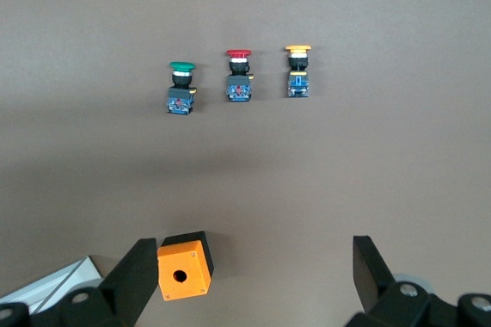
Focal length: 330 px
Operator: Which way should I jog the tool to line it up with the green-capped button @ (180, 86), left or right?
Robot: To grasp the green-capped button @ (180, 86), the jaws have to slide left.
Operator: What's the z-distance of the green-capped button @ (180, 86) from the camera?
Robot: From where the picture was taken, the green-capped button @ (180, 86) is about 19.9 inches away.
Operator: in my own camera frame should I move up or down so I'm pointing straight at the green-capped button @ (180, 86)
Robot: To point right at the green-capped button @ (180, 86), the image-frame shift for the gripper is up.
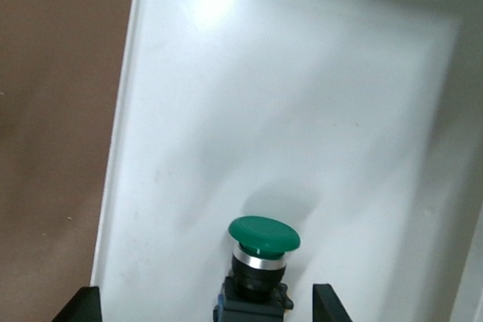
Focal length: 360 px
Operator: Which way should I jog the tool to line it up with the button @ (255, 295), left or right?
Robot: To grasp the button @ (255, 295), the jaws have to slide right.
Operator: What's the z-distance of the button @ (255, 295) from the camera?
Robot: From where the picture was taken, the button @ (255, 295) is about 7.3 inches away.
Operator: in my own camera frame should I move up or down so I'm pointing straight at the button @ (255, 295)
Robot: To point right at the button @ (255, 295), the image-frame shift for the gripper is down.
